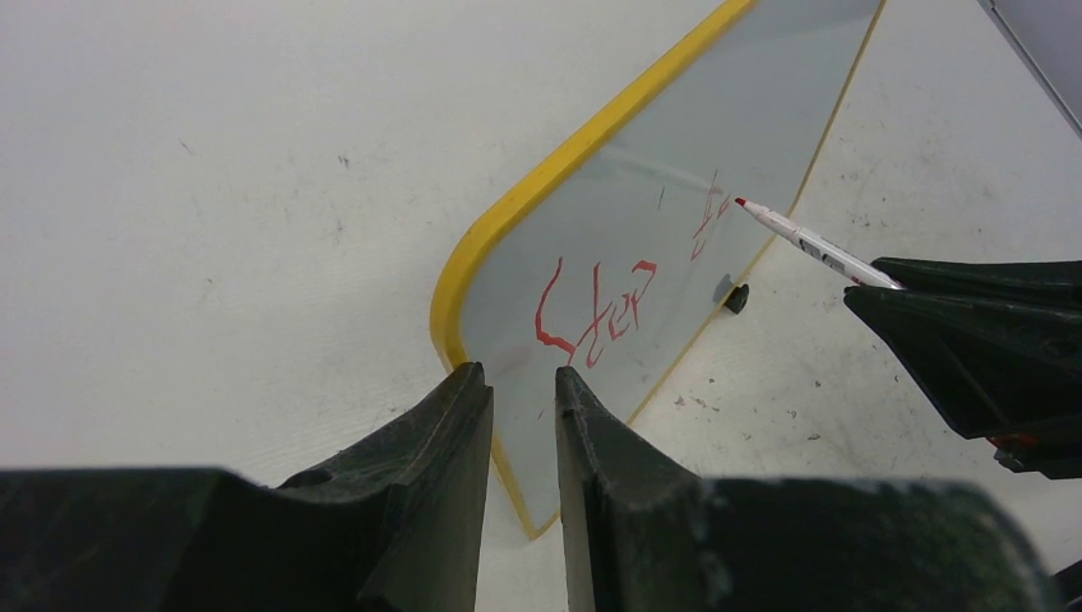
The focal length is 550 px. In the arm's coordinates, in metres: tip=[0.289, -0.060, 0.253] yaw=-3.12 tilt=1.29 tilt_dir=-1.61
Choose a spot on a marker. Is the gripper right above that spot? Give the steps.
Marker: at (844, 262)
Going straight down, the gripper lands at: (459, 476)
Gap right in the picture ≈ 0.165 m
Gap up in the picture ≈ 0.082 m
Picture right, in the arm's axes = (cos(yaw), sin(yaw)) = (cos(-3.12), sin(-3.12)) = (-1.000, -0.022)
Picture up, in the arm's axes = (-sin(yaw), cos(yaw)) = (0.022, -1.000)
Move = gap right × picture right + gap up × picture up = 0.165 × (-1.000, -0.022) + 0.082 × (0.022, -1.000) = (-0.163, -0.086) m
Target = tip + move = (0.289, -0.060) + (-0.163, -0.086) = (0.126, -0.146) m
Length of the move = √((-0.163)² + (-0.086)²) = 0.184 m
Lined up (within 0.02 m)? 0.184 ≥ 0.02, so no
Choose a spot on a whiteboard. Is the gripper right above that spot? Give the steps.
Whiteboard: at (595, 268)
Going straight down, the gripper lands at: (459, 476)
Gap right in the picture ≈ 0.030 m
Gap up in the picture ≈ 0.047 m
Picture right, in the arm's axes = (cos(yaw), sin(yaw)) = (cos(-3.12), sin(-3.12)) = (-1.000, -0.022)
Picture up, in the arm's axes = (-sin(yaw), cos(yaw)) = (0.022, -1.000)
Move = gap right × picture right + gap up × picture up = 0.030 × (-1.000, -0.022) + 0.047 × (0.022, -1.000) = (-0.029, -0.048) m
Target = tip + move = (0.289, -0.060) + (-0.029, -0.048) = (0.260, -0.108) m
Length of the move = √((-0.029)² + (-0.048)²) = 0.056 m
Lined up (within 0.02 m)? 0.056 ≥ 0.02, so no
